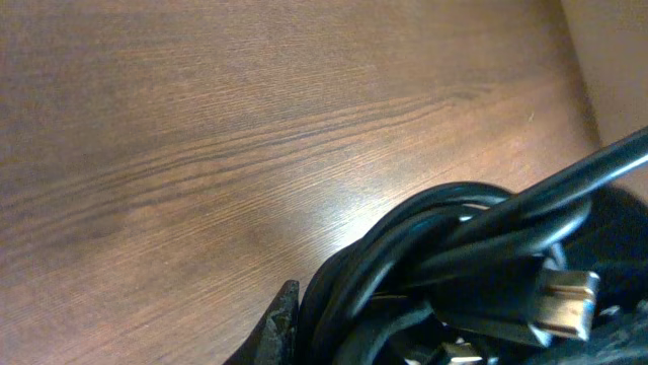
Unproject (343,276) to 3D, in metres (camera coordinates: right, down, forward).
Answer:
(0.005, 0.023, 0.083)

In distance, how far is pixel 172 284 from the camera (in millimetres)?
226

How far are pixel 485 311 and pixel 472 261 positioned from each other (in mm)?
14

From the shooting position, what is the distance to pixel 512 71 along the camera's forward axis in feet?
1.700

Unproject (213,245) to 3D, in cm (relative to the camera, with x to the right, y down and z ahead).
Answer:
(-8.3, 4.6, 24.3)

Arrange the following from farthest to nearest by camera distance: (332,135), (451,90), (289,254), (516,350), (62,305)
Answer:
(451,90)
(332,135)
(289,254)
(62,305)
(516,350)

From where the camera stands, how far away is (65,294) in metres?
0.194

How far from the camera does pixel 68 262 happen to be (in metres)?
0.197

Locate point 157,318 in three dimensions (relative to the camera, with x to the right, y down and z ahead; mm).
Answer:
(-112, 91, 218)

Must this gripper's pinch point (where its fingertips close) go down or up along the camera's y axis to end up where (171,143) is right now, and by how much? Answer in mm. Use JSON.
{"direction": "up", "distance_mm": 62}

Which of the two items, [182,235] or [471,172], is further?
[471,172]

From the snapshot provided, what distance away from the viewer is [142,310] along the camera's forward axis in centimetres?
21.4

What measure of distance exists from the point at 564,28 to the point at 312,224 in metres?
0.704

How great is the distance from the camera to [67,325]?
193 millimetres

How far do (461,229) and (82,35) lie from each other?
25.8 centimetres

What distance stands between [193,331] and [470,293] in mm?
209

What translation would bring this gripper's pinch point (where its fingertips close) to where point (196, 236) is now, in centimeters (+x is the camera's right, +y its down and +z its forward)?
(-9.2, 0.5, 14.3)

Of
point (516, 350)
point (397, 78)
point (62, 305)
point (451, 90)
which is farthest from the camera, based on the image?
point (451, 90)

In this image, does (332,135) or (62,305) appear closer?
(62,305)

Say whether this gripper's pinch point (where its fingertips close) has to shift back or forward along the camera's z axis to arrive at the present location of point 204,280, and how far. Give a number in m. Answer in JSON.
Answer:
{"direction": "forward", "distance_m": 0.142}

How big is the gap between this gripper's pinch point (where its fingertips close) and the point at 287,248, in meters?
0.183

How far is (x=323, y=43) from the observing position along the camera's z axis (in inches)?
12.63

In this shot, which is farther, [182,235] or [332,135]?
[332,135]

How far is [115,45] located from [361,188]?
23.0 cm

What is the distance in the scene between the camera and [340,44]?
1.091ft

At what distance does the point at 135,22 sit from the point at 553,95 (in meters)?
0.654

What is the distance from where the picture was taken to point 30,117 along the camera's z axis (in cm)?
19.5
